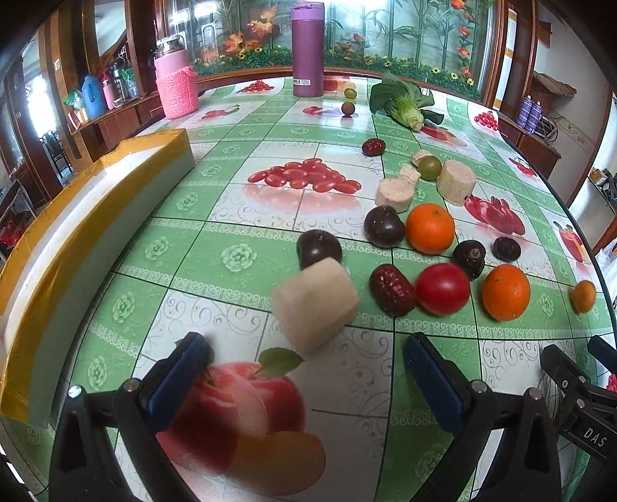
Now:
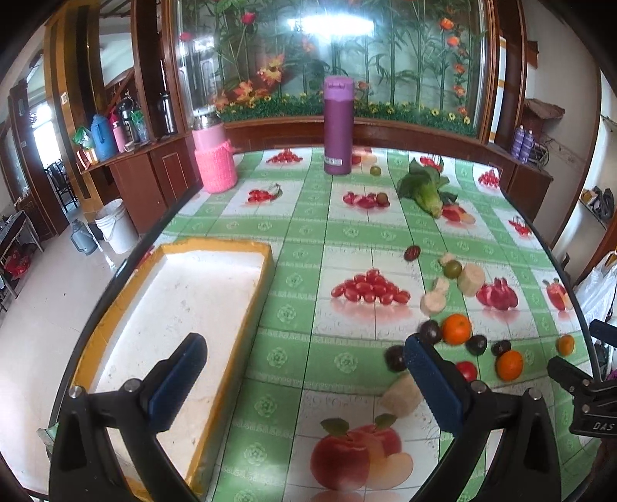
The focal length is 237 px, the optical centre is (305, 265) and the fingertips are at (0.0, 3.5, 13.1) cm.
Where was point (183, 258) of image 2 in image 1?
[118, 167]
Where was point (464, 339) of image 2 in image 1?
[444, 243]
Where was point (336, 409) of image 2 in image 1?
[202, 324]
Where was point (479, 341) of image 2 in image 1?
[471, 249]
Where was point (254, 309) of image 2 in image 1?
[139, 189]
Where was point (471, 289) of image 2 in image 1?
[455, 191]
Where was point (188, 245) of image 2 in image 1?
[120, 150]
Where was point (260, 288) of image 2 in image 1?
[151, 165]
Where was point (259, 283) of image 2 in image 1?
[151, 159]
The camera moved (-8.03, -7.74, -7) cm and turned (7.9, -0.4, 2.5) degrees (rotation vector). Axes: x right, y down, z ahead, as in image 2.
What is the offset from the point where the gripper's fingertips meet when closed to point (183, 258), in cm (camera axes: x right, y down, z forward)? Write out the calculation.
In image 1: (118, 167)
Lens distortion: too large to triangulate
Estimated depth ≈ 31.3 cm
Right of the camera ≈ -17.7 cm
Down from the camera ≈ -1.1 cm
From the fingertips = (right, down, depth) - fingertips = (-17.7, -1.1, 31.3) - (0.0, 3.5, 13.1) = (-17.7, -4.6, 18.2) cm
Between the fingers? no
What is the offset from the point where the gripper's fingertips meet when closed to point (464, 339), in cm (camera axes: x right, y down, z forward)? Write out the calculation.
In image 1: (444, 243)
Lens distortion: too large to triangulate
Estimated depth ≈ 19.9 cm
Right of the camera ≈ 16.7 cm
Down from the camera ≈ 7.7 cm
From the fingertips = (right, down, depth) - fingertips = (16.7, 7.7, 19.9) - (0.0, 3.5, 13.1) = (16.7, 4.2, 6.8) cm
Between the fingers? no
